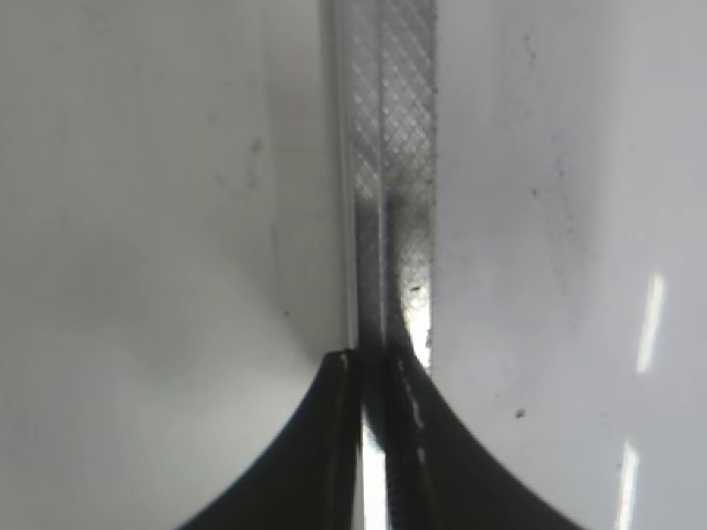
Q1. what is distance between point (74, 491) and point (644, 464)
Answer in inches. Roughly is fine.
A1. 6 inches.

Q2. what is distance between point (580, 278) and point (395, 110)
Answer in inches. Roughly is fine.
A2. 2 inches.

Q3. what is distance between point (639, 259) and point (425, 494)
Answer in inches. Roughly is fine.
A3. 3 inches.

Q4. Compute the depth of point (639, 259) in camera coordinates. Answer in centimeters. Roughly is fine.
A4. 13 centimeters.

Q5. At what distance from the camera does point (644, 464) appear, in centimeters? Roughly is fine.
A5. 15 centimeters.

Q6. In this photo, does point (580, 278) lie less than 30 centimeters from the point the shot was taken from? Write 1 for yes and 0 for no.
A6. 1

